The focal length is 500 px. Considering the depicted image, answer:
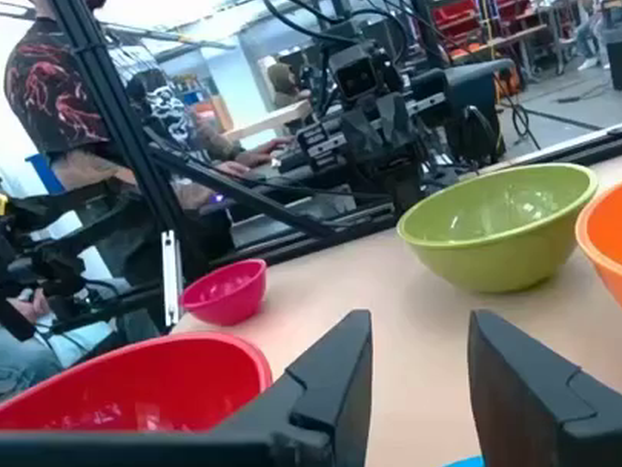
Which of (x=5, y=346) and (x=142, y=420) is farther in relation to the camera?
(x=5, y=346)

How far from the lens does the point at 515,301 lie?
434 mm

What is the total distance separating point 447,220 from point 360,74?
0.643 feet

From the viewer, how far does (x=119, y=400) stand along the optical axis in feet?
1.25

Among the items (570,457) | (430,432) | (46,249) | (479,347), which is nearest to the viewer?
(570,457)

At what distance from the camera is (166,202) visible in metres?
0.77

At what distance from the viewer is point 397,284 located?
22.53 inches

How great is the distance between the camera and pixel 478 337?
86mm

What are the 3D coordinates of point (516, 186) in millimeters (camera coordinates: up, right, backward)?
(52, 227, -531)

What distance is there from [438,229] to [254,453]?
1.735ft

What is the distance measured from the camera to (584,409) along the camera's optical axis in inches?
2.31

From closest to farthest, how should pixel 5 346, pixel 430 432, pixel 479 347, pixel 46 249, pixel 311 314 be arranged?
pixel 479 347, pixel 430 432, pixel 311 314, pixel 46 249, pixel 5 346

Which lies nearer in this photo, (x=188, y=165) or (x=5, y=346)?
(x=188, y=165)

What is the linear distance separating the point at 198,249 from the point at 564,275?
1.823 feet

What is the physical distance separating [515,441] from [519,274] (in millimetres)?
386

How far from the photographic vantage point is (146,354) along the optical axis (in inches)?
15.00

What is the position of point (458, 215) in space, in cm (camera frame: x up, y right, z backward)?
(2.0, 16.8, -55.4)

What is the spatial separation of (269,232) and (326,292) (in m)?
0.33

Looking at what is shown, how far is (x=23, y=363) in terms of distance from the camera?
164.5cm

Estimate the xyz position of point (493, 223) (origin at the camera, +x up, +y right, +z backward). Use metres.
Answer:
(0.011, 0.204, -0.540)

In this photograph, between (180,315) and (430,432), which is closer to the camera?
(430,432)

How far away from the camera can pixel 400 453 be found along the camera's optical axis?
1.081 ft

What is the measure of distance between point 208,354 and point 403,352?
17.6 cm
